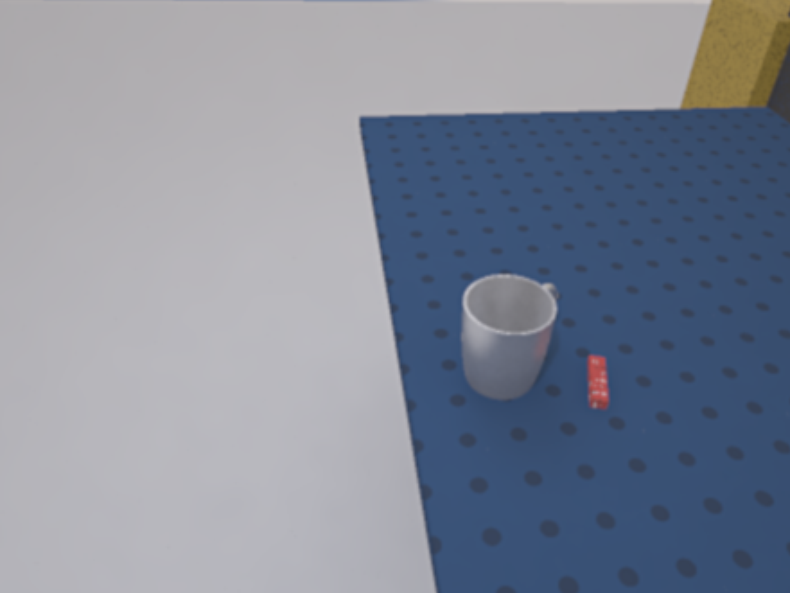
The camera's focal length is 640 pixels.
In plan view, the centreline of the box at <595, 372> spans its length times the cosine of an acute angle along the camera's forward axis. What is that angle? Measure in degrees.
11°
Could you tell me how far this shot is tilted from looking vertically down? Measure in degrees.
51°
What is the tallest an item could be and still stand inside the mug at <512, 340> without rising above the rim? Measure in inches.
3.6 inches
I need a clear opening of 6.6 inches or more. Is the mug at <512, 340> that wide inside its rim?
No
